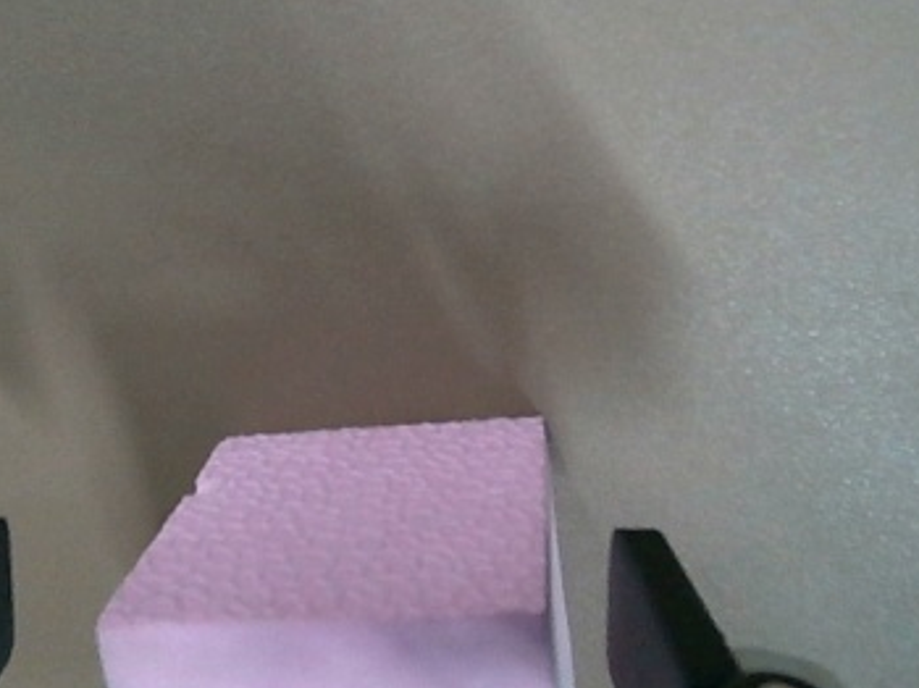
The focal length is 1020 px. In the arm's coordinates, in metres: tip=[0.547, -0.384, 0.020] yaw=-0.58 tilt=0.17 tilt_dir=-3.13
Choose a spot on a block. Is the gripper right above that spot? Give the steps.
Block: at (345, 631)
Where the gripper would land: (311, 579)
Gap right in the picture ≈ 0.011 m
Gap up in the picture ≈ 0.013 m, after correcting for the viewing angle (in raw pixels, the point is below the landing spot)
Picture right, in the arm's axes = (cos(yaw), sin(yaw)) = (cos(-0.58), sin(-0.58)) = (0.836, -0.548)
Picture up, in the arm's axes = (-sin(yaw), cos(yaw)) = (0.548, 0.836)
Move = gap right × picture right + gap up × picture up = 0.011 × (0.836, -0.548) + 0.013 × (0.548, 0.836) = (0.016, 0.005) m
Goal = tip + move = (0.547, -0.384) + (0.016, 0.005) = (0.563, -0.379) m
Length of the move = √(0.016² + 0.005²) = 0.017 m
Lined up (within 0.02 m)? 0.017 < 0.02, so yes
